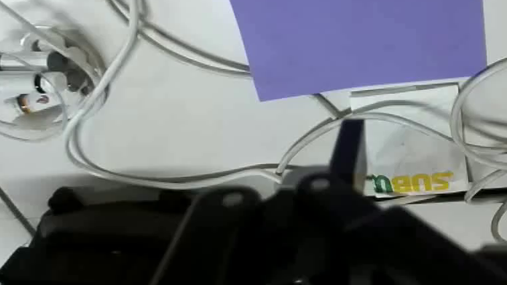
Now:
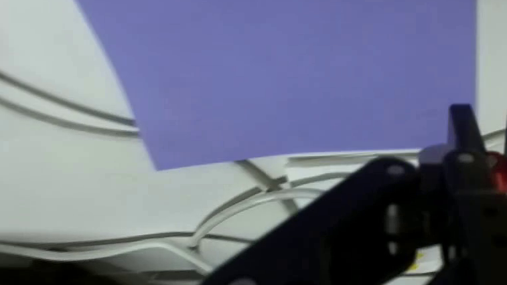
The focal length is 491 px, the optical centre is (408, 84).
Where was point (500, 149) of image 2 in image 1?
[497, 70]
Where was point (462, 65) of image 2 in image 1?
[464, 8]
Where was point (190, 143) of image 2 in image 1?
[282, 80]
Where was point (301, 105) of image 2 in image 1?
[357, 46]
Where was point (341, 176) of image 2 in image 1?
[390, 103]
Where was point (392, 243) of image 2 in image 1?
on the gripper
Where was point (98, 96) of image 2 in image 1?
[225, 46]
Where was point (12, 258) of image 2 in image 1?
[149, 190]
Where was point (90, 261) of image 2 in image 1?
[203, 191]
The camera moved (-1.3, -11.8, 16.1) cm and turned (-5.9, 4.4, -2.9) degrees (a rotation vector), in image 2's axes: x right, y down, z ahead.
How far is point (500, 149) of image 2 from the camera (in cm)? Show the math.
Same point in image 1: (497, 70)
Lens distortion: small
Corrected for the turn = (497, 70) rotated by (5.9, -4.4, 2.9) degrees = (461, 23)
Parallax in y = 23 - 149 = -126 px
Pixels from centre = 23 - 84 = -61 px
Depth = (focal length * move down - pixels from centre * move ahead) / parallax = (491 * (-11.8) - (-61) * 16.1) / (-126) = (-5793.8 - (-982.1)) / (-126) = -4811.7 / (-126) = 38.2 cm
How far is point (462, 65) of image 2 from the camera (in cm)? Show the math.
Same point in image 1: (464, 8)
Lens distortion: small
Corrected for the turn = (464, 8) rotated by (5.9, -4.4, 2.9) degrees = (432, -42)
Parallax in y = -42 - 65 = -107 px
Pixels from centre = -42 - 84 = -126 px
Depth = (focal length * move down - pixels from centre * move ahead) / parallax = (491 * (-11.8) - (-126) * 16.1) / (-107) = (-5793.8 - (-2028.6)) / (-107) = -3765.2 / (-107) = 35.2 cm
